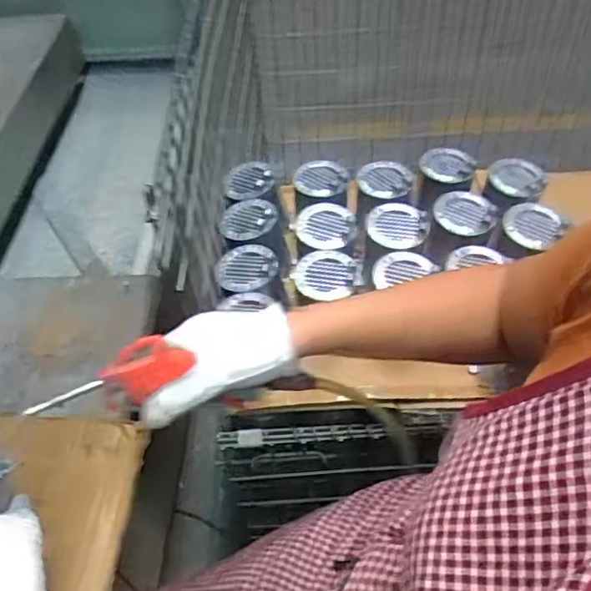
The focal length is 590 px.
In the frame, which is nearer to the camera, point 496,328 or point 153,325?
point 496,328

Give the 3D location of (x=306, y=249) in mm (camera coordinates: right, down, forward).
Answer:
(16, -65, 818)

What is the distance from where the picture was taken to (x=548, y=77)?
4.728 ft

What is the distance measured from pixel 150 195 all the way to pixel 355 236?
0.35m

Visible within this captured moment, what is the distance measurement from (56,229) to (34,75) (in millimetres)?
216

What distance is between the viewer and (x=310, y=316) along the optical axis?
460 mm

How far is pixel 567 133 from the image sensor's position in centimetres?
148.0

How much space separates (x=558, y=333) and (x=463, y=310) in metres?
0.16

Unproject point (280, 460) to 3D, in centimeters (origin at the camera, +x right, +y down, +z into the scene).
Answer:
(-2.2, 24.8, 88.1)

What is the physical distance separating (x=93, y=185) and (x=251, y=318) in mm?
435

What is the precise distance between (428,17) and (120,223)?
893mm

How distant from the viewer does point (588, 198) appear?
1565 mm

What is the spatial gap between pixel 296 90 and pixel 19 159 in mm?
816

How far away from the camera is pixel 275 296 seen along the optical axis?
798 mm

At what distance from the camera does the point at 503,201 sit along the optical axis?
2.737 feet

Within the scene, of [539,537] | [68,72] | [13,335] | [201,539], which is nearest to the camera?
[539,537]

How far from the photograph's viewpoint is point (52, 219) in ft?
2.55

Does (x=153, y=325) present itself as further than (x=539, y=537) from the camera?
Yes

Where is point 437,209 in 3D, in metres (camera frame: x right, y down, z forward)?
(0.202, -0.123, 0.833)

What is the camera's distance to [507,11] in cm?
127.3

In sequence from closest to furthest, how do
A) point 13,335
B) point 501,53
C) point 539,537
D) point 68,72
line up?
point 539,537 < point 13,335 < point 68,72 < point 501,53

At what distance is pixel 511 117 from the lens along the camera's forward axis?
5.033 ft

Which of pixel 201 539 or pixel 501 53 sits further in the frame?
pixel 501 53
